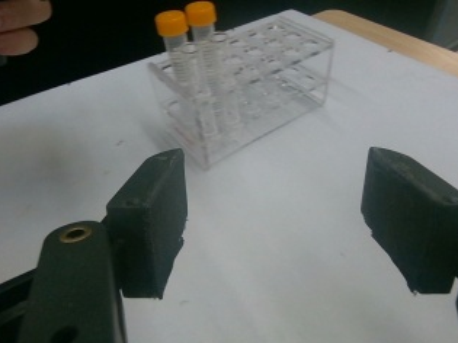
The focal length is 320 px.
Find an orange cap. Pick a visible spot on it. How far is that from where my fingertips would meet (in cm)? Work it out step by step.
Where the fingertips would meet: at (277, 192), depth ~ 11.2 cm
Orange cap: at (207, 19), depth ~ 22.9 cm
Forward = object depth - fingertip depth = 22.9 - 11.2 = 11.7 cm
Right of the fingertips ~ -4.2 cm
Down from the fingertips ~ -11.9 cm
Distance = sqrt(forward**2 + right**2 + down**2) = sqrt(11.7**2 + (-4.2)**2 + (-11.9)**2) = 17.2 cm
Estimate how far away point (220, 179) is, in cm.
27.6
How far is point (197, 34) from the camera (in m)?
0.236
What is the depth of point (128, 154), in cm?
30.1
